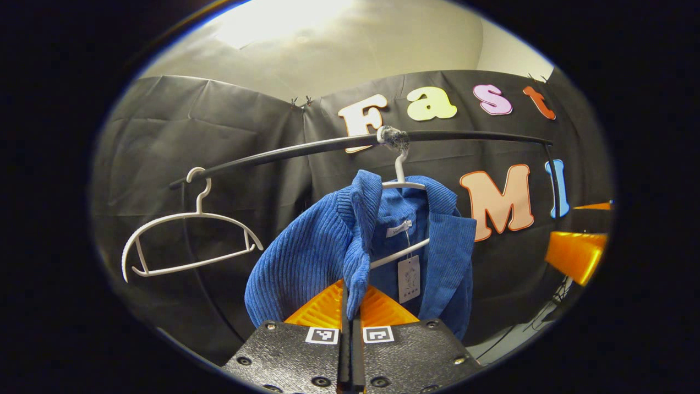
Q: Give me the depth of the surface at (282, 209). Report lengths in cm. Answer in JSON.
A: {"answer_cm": 74.3}
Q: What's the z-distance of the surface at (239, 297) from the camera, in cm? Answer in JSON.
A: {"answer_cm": 44.2}
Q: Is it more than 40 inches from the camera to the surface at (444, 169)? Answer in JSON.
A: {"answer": false}
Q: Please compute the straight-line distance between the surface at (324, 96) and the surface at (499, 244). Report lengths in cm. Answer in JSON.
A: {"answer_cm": 133.0}
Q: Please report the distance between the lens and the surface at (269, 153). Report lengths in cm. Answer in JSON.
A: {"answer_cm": 21.0}
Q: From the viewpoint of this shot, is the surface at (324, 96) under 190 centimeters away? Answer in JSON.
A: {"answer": true}
